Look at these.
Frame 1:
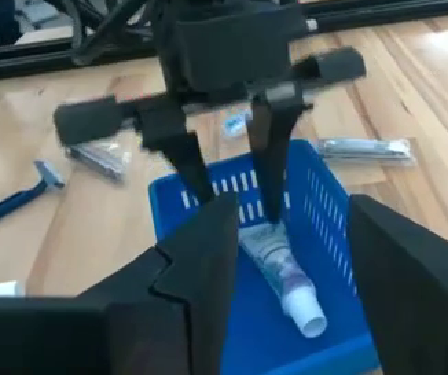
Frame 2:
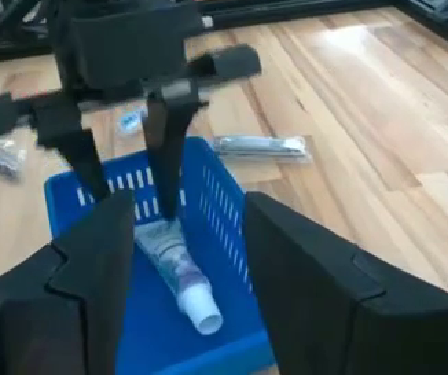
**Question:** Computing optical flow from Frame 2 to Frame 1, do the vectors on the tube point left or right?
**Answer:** Right

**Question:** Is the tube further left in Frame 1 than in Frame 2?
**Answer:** No

